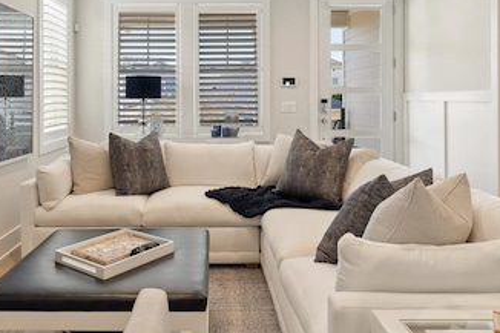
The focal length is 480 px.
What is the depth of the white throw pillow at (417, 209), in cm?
173.5
